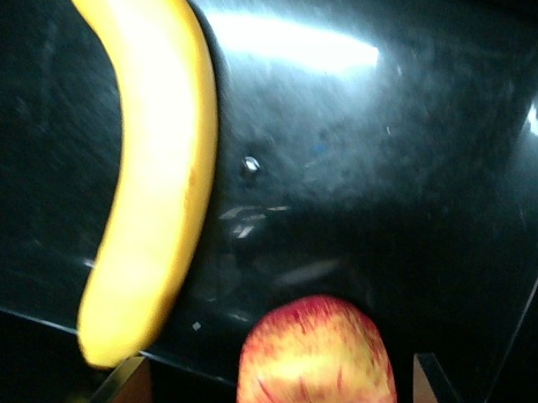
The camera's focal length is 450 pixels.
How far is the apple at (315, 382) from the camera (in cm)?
17.6
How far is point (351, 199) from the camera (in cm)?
21.7
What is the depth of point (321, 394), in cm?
16.3
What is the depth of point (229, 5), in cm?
20.5
